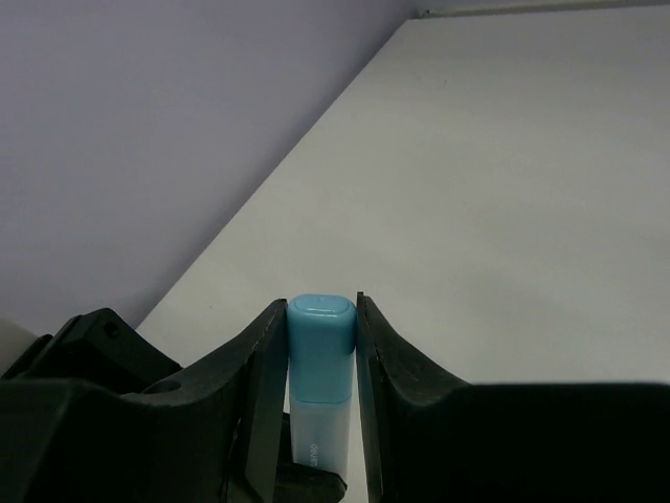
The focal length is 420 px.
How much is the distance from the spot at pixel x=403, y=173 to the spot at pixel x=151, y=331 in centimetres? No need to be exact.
Estimated: 40 cm.
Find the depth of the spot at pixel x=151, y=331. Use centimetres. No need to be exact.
Its depth is about 58 cm.
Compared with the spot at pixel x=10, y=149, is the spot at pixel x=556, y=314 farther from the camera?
No
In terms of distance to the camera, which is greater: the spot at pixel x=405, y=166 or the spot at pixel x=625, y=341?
I think the spot at pixel x=405, y=166.
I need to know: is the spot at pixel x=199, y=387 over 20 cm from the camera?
No
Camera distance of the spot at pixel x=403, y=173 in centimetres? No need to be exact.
Around 49 cm.
